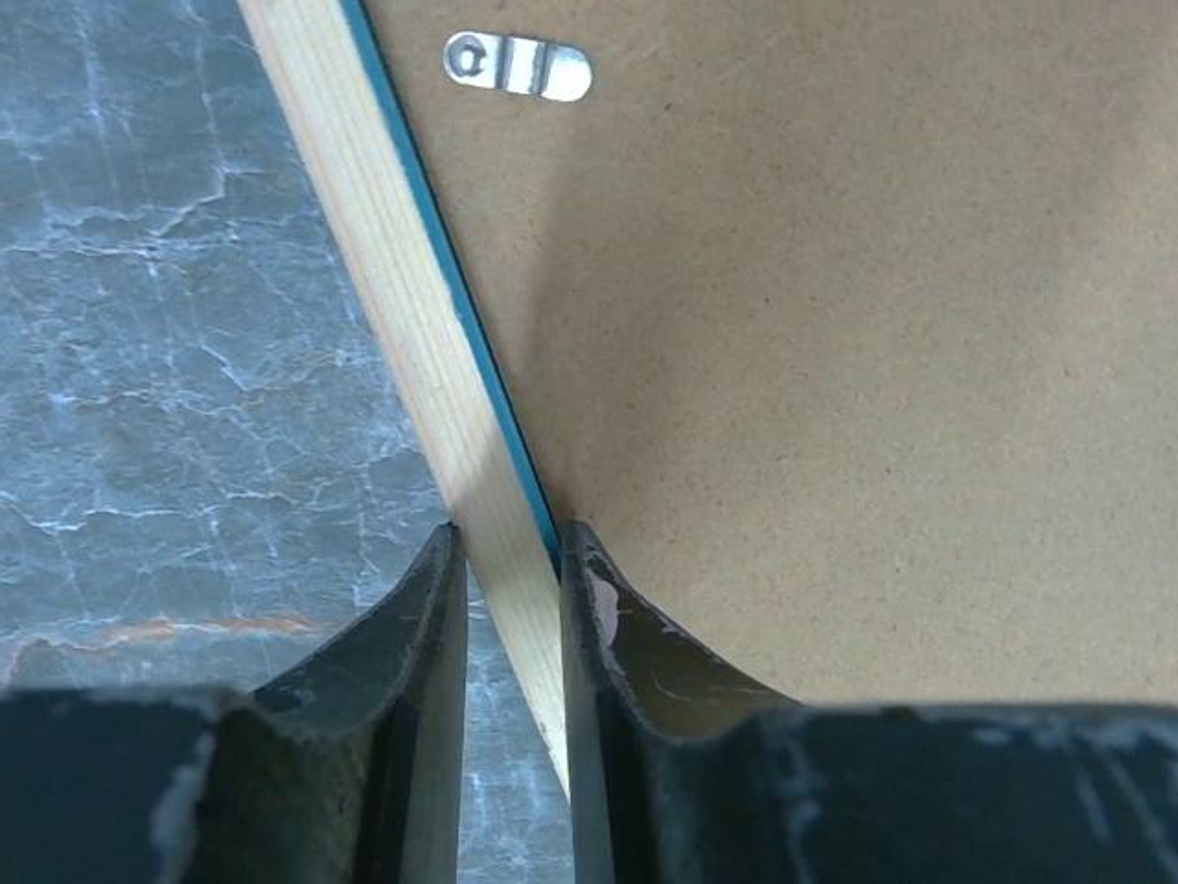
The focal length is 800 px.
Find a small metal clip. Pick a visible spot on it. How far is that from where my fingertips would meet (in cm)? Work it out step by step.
Where the fingertips would meet: pixel (515, 544), depth ≈ 14.9 cm
Small metal clip: pixel (521, 65), depth ≈ 13.1 cm
Ahead = object depth − fingertip depth = 13.1 − 14.9 = -1.8 cm
Right of the fingertips ≈ 0.1 cm
Down from the fingertips ≈ -8.2 cm
Total distance = √(ahead² + right² + down²) = √((-1.8)² + 0.1² + (-8.2)²) = 8.4 cm
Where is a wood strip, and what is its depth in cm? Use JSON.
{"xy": [304, 41], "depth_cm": 13.3}
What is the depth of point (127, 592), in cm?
18.1
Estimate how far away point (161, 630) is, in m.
0.18
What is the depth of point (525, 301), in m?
0.15
